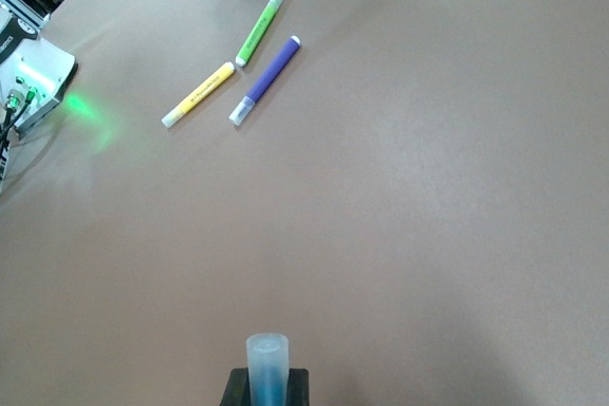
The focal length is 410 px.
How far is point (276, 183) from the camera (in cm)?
42.7
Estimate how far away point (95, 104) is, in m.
0.810
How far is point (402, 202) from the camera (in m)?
0.335
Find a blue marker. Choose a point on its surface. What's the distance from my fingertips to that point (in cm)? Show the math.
Where the fingertips would meet: pixel (269, 391), depth ~ 16.4 cm
Blue marker: pixel (292, 45), depth ~ 50.7 cm
Forward = object depth - fingertip depth = 50.7 - 16.4 = 34.3 cm
Right of the fingertips ~ 0.6 cm
Down from the fingertips ~ -30.5 cm
Total distance = sqrt(forward**2 + right**2 + down**2) = sqrt(34.3**2 + 0.6**2 + (-30.5)**2) = 45.9 cm
